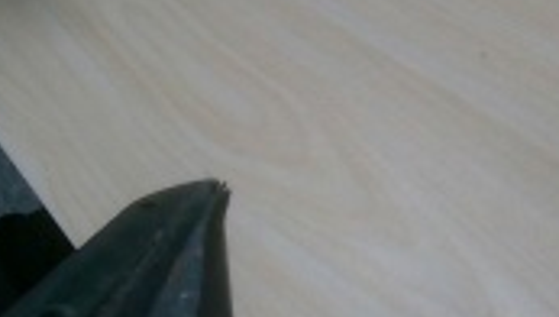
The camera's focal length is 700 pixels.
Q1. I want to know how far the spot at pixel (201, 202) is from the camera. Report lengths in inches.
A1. around 3.7 in

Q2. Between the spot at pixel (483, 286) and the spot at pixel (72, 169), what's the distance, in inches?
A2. around 5.4 in

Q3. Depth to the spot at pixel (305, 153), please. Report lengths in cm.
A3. around 21.4 cm

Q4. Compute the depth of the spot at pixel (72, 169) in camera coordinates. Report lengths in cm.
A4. around 24.1 cm

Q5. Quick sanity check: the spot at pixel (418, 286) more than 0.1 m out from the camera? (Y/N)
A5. Y

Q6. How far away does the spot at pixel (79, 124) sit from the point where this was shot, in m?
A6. around 0.255 m

